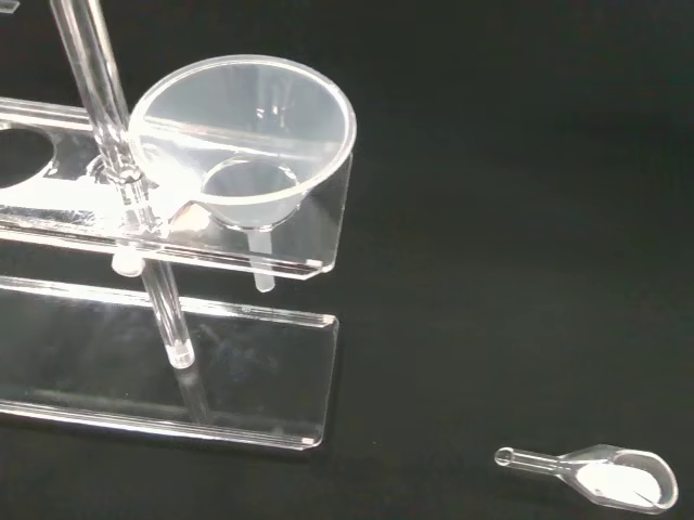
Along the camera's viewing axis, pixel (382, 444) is 42 cm out.
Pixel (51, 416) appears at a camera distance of 42 cm.
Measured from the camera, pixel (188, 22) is 68 cm away.
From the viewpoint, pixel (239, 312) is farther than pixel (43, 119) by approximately 15 cm.
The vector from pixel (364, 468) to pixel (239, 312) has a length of 14 cm.
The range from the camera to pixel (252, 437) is 41 cm.
